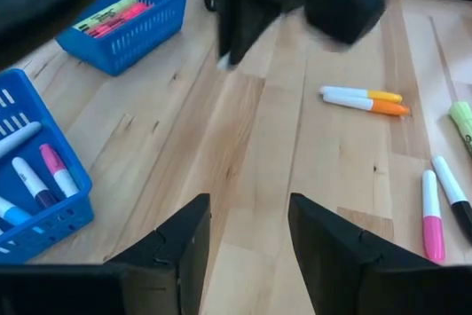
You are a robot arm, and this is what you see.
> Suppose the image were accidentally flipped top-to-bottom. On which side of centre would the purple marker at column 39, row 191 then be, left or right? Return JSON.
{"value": "left"}
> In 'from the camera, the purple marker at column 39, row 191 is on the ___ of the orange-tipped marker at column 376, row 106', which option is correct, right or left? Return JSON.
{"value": "left"}
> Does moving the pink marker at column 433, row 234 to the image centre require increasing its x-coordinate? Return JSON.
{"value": "no"}
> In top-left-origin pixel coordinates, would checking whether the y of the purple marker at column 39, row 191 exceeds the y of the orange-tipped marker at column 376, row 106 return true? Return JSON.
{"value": "yes"}
